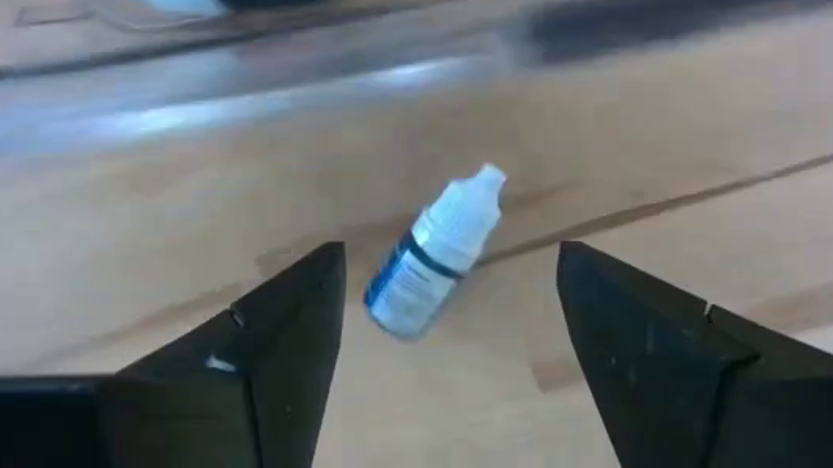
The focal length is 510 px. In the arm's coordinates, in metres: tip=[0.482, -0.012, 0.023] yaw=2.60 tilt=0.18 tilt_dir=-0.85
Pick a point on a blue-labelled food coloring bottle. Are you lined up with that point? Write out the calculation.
Blue-labelled food coloring bottle: pixel (429, 256)
Spot straight below the gripper: (471, 235)
Gap right in the picture: about -0.011 m
Gap up in the picture: about -0.005 m
Picture right, in the arm's axes = (cos(yaw), sin(yaw)) = (cos(2.60), sin(2.60)) = (-0.857, 0.516)
Picture up, in the arm's axes = (-sin(yaw), cos(yaw)) = (-0.516, -0.857)
Move = gap right * picture right + gap up * picture up = -0.011 * (-0.857, 0.516) + (-0.005) * (-0.516, -0.857) = (0.012, -0.001) m
New position = tip + move = (0.482, -0.012) + (0.012, -0.001) = (0.494, -0.013) m
Distance to move = sqrt(0.012^2 + (-0.001)^2) = 0.012 m
Lined up (within 0.02 m)? 0.012 < 0.02, so yes
